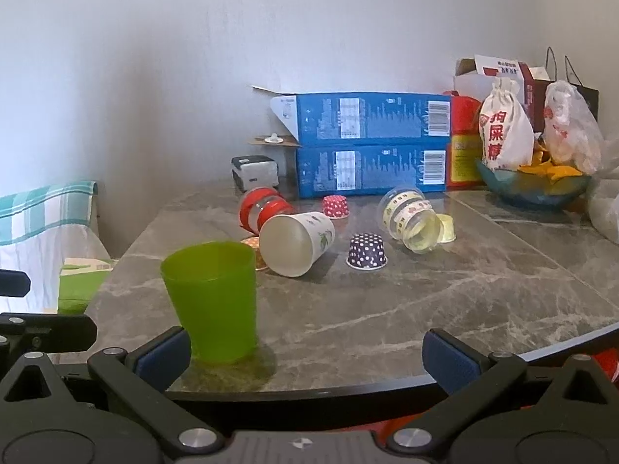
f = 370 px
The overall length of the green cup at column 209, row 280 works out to 98 millimeters.
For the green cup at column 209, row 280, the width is 62 millimeters.
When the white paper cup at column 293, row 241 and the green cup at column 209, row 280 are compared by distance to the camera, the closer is the green cup.
